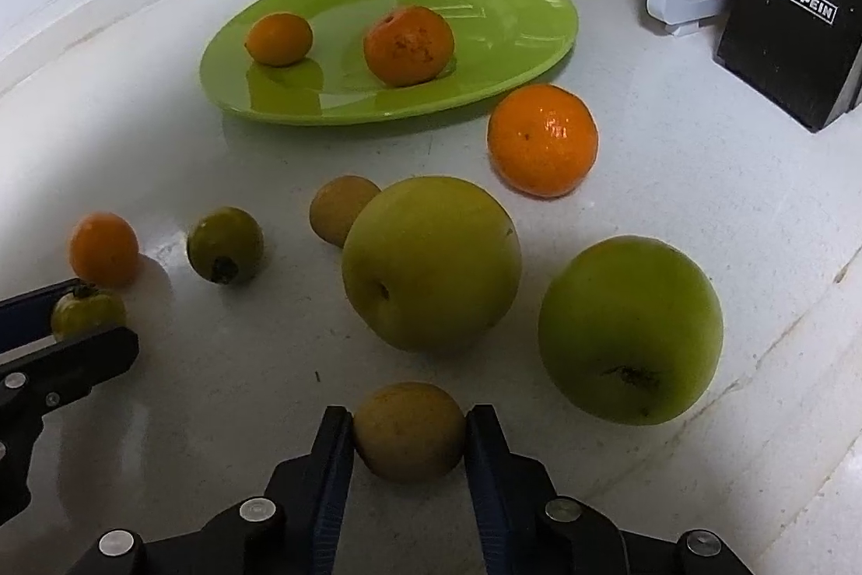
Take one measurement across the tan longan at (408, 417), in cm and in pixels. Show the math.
Real size ≈ 2.5 cm
Edges: (405, 382), (415, 483)
Apparent size = √((415 − 405)² + (483 − 382)²) = 101 px
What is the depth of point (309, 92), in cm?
22.2
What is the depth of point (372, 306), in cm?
12.9
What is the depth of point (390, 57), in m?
0.20
